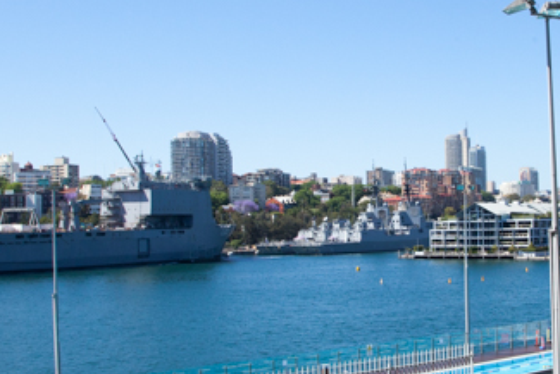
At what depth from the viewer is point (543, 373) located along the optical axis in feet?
58.8

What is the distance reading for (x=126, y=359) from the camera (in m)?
39.6

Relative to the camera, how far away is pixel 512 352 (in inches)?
990

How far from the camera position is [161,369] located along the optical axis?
119 ft

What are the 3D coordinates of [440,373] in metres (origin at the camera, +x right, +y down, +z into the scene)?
(3.45, 4.00, 16.68)

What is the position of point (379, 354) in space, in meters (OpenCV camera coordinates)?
(4.22, 6.99, 32.79)

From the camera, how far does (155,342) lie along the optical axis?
45.1m

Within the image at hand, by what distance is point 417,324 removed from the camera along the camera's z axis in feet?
160

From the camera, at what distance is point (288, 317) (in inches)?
2145

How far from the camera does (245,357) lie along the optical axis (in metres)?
38.4

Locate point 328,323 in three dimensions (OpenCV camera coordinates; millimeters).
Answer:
(3217, 8795, 51124)

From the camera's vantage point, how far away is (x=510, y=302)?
61717 mm
